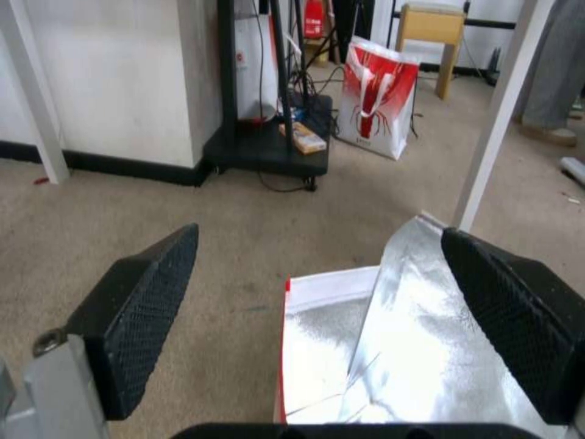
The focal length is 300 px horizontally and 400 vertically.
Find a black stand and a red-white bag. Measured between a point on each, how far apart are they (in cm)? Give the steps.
Black stand: pixel (244, 147), depth ≈ 100.9 cm
Red-white bag: pixel (381, 75), depth ≈ 113.3 cm
Difference across the image ≈ 55.5 cm
Depth difference = 113.3 - 100.9 = 12.4 cm
Straight-line distance = sqrt(difference across the image^2 + depth difference^2) = sqrt(55.5^2 + 12.4^2) = 56.9 cm
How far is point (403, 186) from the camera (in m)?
1.075
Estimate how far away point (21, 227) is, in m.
0.765
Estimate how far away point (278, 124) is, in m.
1.162
